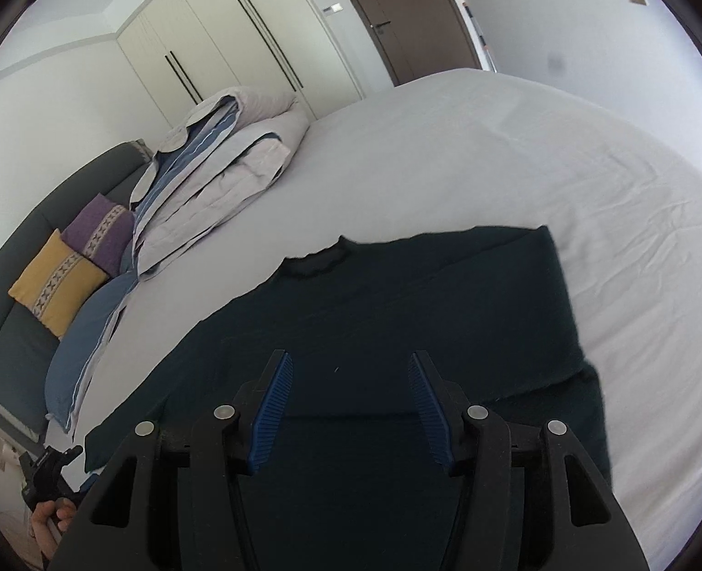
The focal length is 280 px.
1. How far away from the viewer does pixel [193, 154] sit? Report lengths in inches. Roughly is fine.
Roughly 28 inches.
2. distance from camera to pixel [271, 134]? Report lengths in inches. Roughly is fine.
Somewhere near 28 inches.
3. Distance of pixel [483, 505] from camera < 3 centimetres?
Nope
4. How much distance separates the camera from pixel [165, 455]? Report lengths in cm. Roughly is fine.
About 6 centimetres from the camera.
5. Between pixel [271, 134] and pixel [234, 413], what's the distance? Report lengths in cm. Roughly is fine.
Looks like 80 centimetres.
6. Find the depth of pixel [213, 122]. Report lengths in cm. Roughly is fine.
It's 72 centimetres away.
